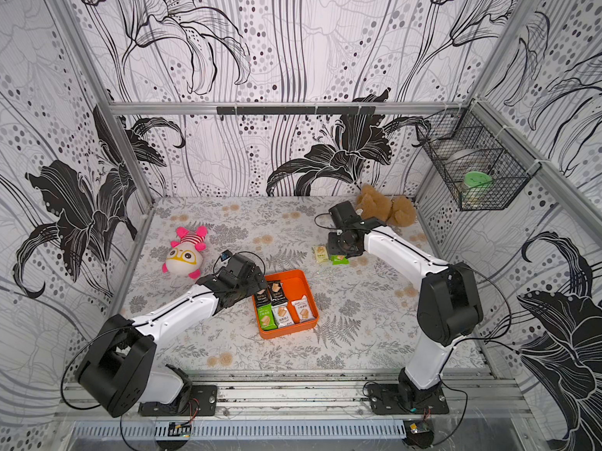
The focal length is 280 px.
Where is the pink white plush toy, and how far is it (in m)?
(183, 255), 0.964 m
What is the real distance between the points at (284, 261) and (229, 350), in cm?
35.6
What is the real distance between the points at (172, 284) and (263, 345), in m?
0.375
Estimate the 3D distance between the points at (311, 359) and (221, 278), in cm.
37.8
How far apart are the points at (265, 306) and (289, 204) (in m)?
0.491
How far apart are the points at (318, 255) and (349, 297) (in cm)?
18.5
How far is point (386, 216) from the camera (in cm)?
109.6
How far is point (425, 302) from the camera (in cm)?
50.1
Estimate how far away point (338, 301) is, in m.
0.935
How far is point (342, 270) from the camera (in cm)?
101.0
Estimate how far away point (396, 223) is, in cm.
106.1
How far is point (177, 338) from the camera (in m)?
0.866
